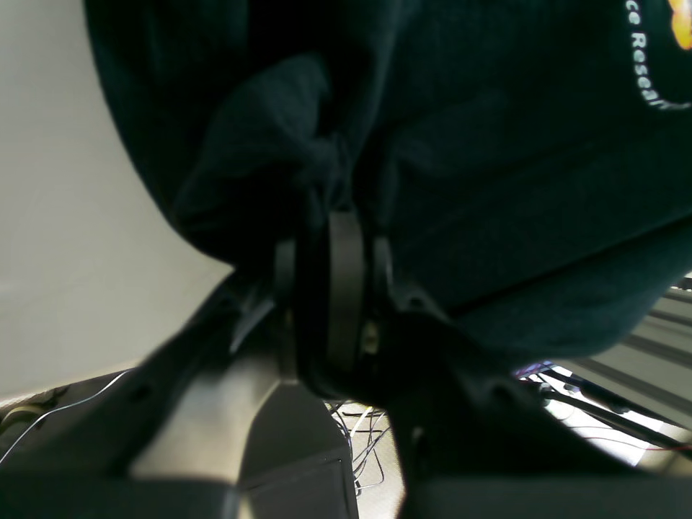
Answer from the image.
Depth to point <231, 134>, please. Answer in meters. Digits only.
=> 0.104
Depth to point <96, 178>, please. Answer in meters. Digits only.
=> 0.139
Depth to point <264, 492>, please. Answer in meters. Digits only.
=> 0.505
